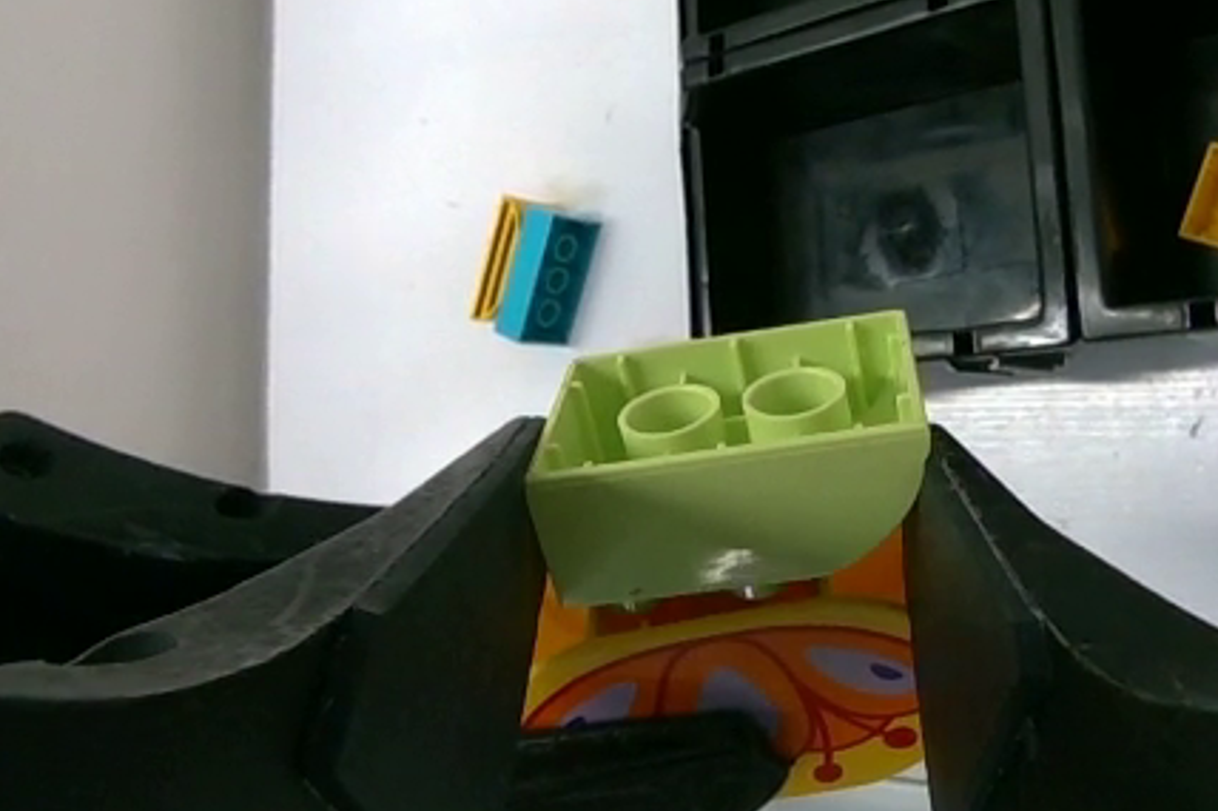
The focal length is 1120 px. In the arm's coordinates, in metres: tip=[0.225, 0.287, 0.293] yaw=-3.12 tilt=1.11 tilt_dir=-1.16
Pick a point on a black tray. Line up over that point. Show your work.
Black tray: at (872, 155)
Going straight down, the gripper lands at: (723, 453)
Offset right in the picture ≈ -0.144 m (measured in the arm's xy plane; from this camera angle, the point appears right of the landing spot)
Offset up in the picture ≈ 0.114 m
Picture right, in the arm's axes = (cos(yaw), sin(yaw)) = (cos(-3.12), sin(-3.12)) = (-1.000, -0.022)
Picture up, in the arm's axes = (-sin(yaw), cos(yaw)) = (0.022, -1.000)
Move = offset right × picture right + offset up × picture up = -0.144 × (-1.000, -0.022) + 0.114 × (0.022, -1.000) = (0.147, -0.111) m
New position = tip + move = (0.225, 0.287) + (0.147, -0.111) = (0.372, 0.176) m
Length of the move = √(0.147² + (-0.111)²) = 0.184 m
Lined up before moving (within 0.02 m)? 0.184 ≥ 0.02, so no
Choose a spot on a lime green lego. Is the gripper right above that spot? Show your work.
Lime green lego: at (752, 459)
Going straight down, the gripper lands at: (723, 453)
Offset right in the picture ≈ 0.014 m
Offset up in the picture ≈ 0.000 m
Picture right, in the arm's axes = (cos(yaw), sin(yaw)) = (cos(-3.12), sin(-3.12)) = (-1.000, -0.022)
Picture up, in the arm's axes = (-sin(yaw), cos(yaw)) = (0.022, -1.000)
Move = offset right × picture right + offset up × picture up = 0.014 × (-1.000, -0.022) + 0.000 × (0.022, -1.000) = (-0.014, 0.000) m
New position = tip + move = (0.225, 0.287) + (-0.014, 0.000) = (0.211, 0.287) m
Length of the move = √((-0.014)² + 0.000²) = 0.014 m
Lined up (within 0.02 m)? 0.014 < 0.02, so yes
